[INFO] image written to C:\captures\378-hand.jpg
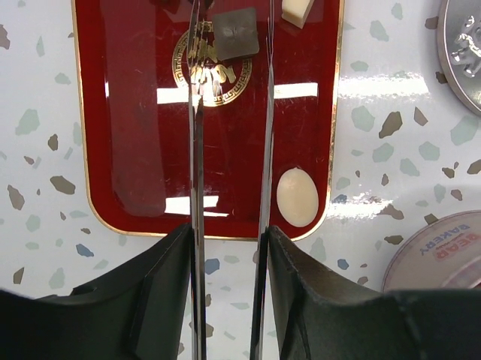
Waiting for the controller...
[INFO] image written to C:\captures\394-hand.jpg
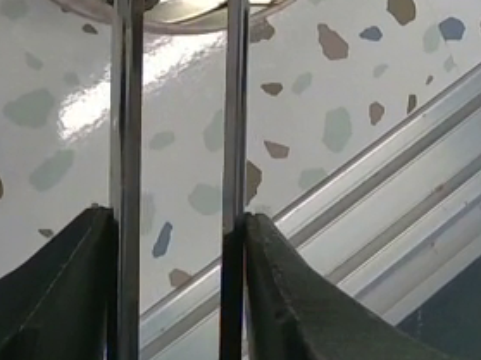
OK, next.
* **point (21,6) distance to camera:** 9.8 in
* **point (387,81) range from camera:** 12.7 in
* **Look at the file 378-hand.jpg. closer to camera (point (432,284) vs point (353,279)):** Point (432,284)
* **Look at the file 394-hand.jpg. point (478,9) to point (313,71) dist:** 3.8 in
